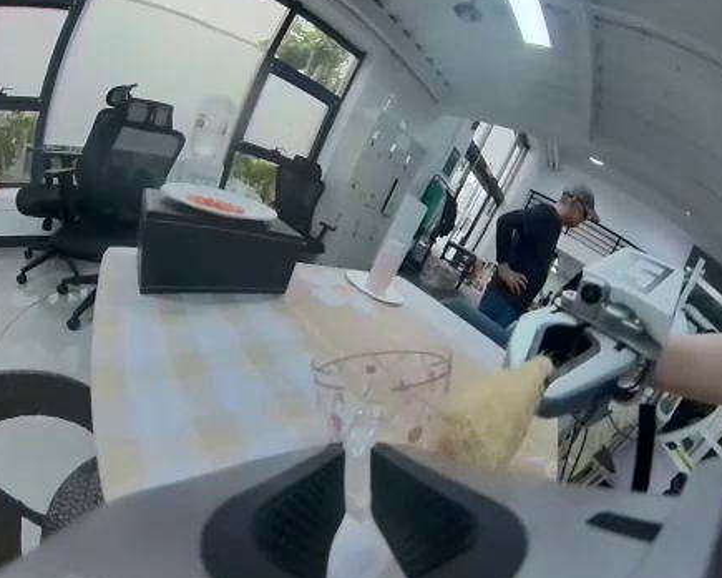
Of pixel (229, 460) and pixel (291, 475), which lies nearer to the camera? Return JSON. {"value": "pixel (291, 475)"}
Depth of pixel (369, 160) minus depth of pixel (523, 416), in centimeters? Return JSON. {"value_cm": 227}
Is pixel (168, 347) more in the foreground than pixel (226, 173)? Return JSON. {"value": true}
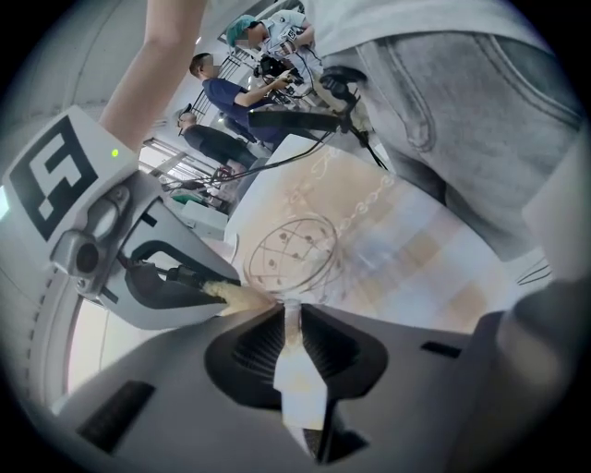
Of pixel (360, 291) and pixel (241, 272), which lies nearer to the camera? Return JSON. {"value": "pixel (360, 291)"}
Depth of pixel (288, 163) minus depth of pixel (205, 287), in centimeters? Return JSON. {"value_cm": 34}
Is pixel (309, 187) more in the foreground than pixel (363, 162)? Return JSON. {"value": false}
